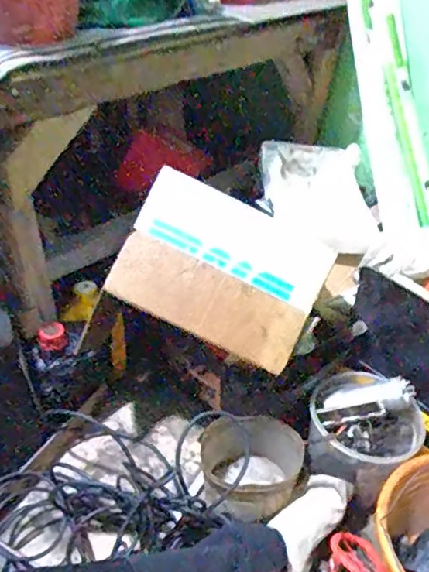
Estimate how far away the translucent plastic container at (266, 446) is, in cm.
82.7
